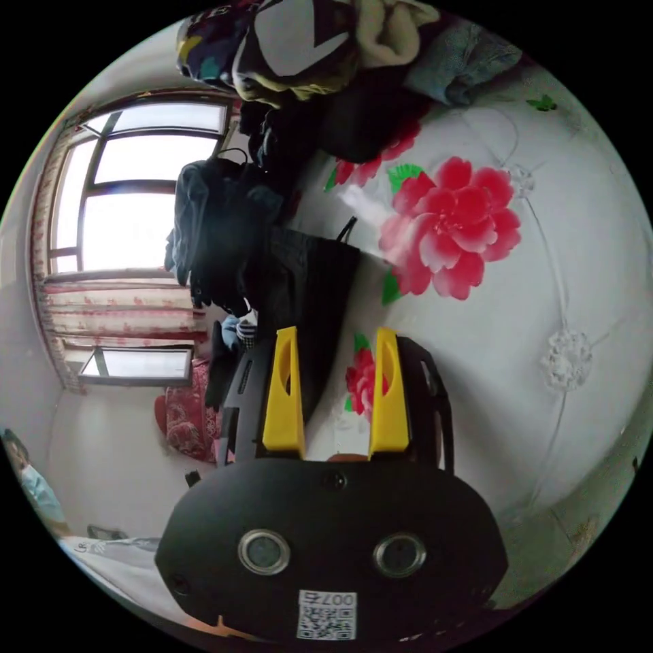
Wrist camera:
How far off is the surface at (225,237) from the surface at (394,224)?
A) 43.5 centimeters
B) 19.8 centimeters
A) 43.5 centimeters
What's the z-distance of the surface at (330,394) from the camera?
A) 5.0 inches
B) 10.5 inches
B) 10.5 inches
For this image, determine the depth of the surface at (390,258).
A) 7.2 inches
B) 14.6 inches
A) 7.2 inches
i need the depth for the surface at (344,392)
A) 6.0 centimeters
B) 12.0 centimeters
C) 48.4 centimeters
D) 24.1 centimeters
D) 24.1 centimeters
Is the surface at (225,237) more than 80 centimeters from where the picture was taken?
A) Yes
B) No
B) No
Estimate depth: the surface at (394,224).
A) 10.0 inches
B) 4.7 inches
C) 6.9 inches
C) 6.9 inches
